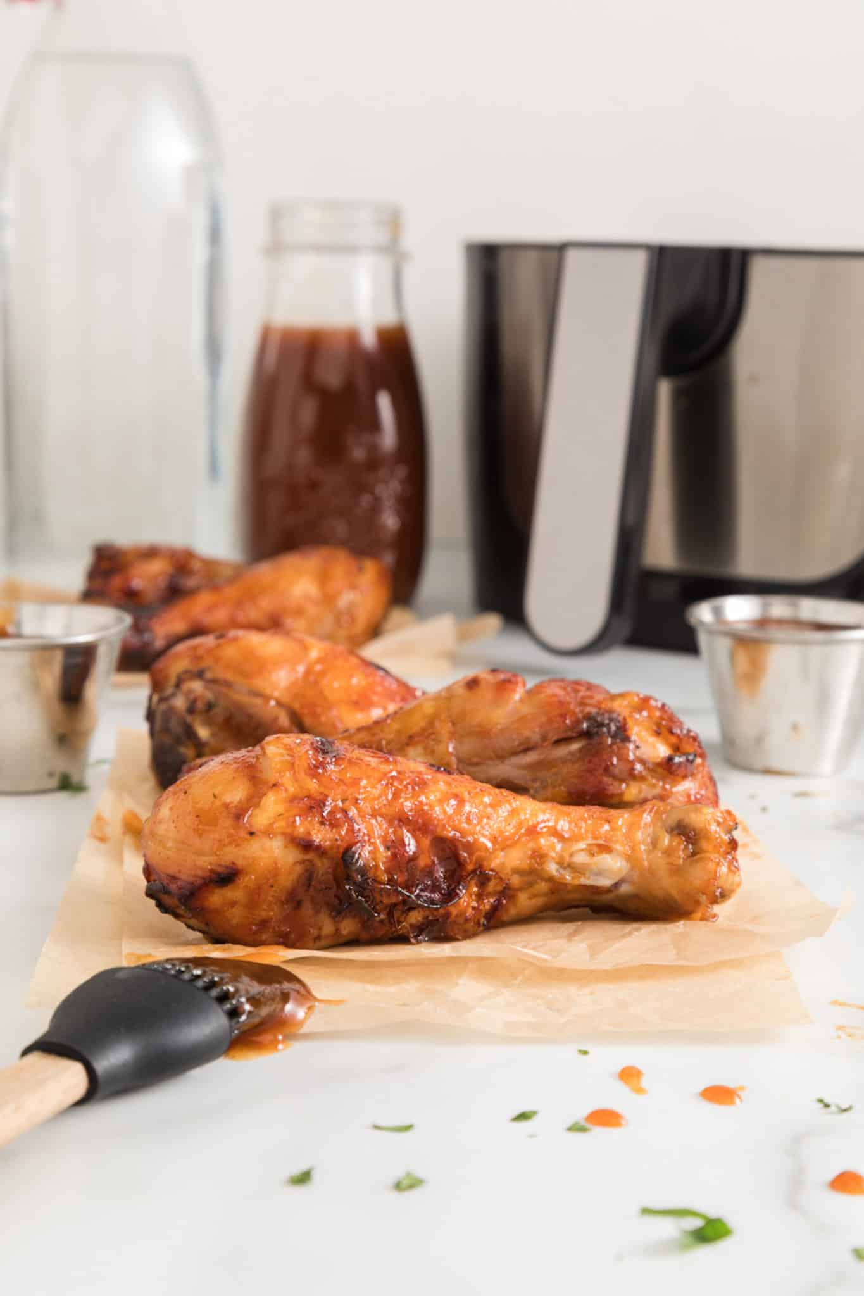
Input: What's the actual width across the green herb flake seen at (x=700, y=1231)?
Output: About 0.7 centimetres.
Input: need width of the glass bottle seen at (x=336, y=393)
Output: Just about 5.9 centimetres.
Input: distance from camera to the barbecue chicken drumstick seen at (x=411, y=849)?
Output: Approximately 50.9 centimetres.
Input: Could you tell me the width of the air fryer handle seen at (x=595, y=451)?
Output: It's about 3.3 centimetres across.
